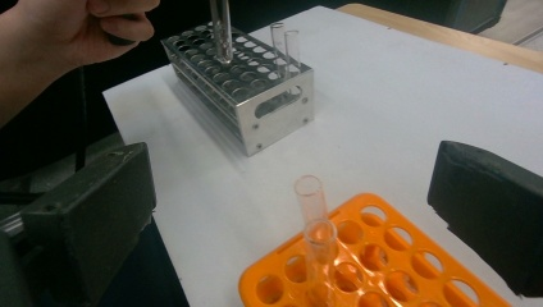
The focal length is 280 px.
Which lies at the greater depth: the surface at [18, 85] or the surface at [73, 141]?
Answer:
surface at [73, 141]
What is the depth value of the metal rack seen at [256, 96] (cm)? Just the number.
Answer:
28.6
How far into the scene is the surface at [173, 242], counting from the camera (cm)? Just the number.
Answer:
26.3
